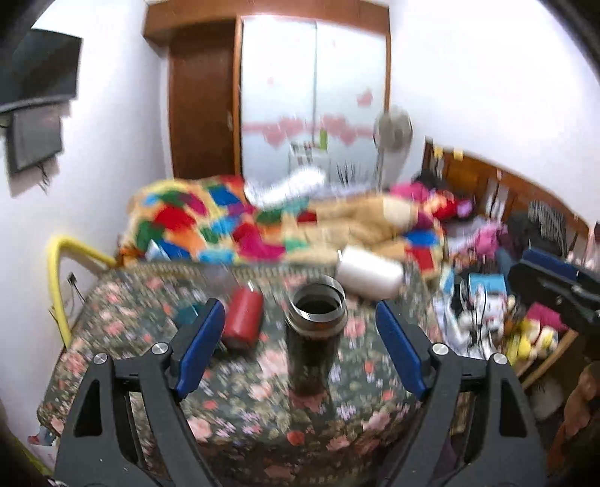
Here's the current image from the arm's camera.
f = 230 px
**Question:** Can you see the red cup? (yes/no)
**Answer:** Yes

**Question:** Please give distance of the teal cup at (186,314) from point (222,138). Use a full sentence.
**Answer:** A straight line from the teal cup at (186,314) to point (222,138) would be 2620 millimeters long.

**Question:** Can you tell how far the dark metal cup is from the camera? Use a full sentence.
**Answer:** The depth of the dark metal cup is 195 millimeters.

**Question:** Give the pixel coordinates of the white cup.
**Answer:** (368,271)

